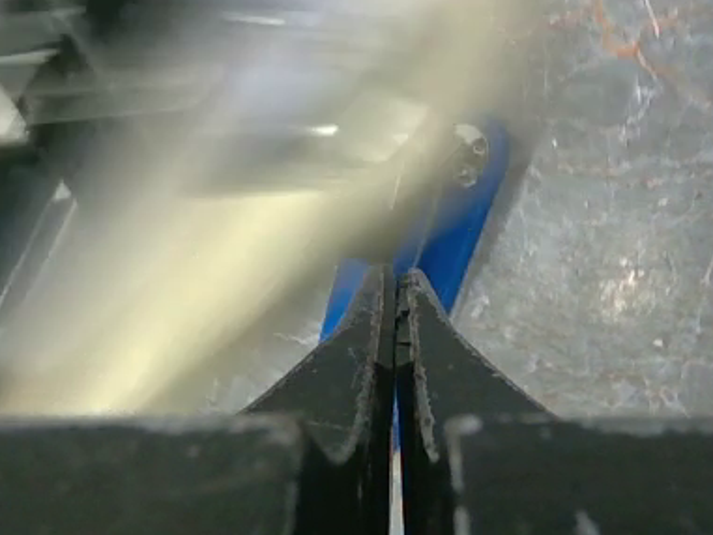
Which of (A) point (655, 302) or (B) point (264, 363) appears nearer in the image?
(A) point (655, 302)

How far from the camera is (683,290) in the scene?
0.257 metres

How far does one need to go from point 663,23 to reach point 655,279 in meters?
0.099

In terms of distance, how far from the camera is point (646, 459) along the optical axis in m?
0.033

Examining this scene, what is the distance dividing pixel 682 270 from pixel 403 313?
17.5 centimetres

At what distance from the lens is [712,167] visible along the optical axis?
0.833 ft

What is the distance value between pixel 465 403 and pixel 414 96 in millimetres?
254

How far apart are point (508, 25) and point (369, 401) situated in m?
0.260

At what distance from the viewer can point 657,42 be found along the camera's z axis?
0.269m

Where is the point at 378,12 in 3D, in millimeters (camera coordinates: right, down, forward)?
(10, -121, 338)

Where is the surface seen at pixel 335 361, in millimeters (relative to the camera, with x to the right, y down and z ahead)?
(-3, 12, 98)

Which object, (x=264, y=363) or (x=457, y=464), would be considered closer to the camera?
(x=457, y=464)

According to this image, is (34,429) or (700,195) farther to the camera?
(700,195)

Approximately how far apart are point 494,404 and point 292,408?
0.022 m

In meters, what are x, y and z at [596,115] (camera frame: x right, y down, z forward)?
(0.095, -0.060, 0.281)

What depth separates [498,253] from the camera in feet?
0.989

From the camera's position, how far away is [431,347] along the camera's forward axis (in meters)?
0.102

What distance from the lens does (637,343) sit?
0.265 meters

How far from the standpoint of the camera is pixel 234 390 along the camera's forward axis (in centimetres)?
38.3

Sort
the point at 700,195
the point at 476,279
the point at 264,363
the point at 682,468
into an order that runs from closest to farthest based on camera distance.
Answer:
the point at 682,468 < the point at 700,195 < the point at 476,279 < the point at 264,363

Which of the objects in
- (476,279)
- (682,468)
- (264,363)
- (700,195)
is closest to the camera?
(682,468)

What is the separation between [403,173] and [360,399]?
9.44 inches

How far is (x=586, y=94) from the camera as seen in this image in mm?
284
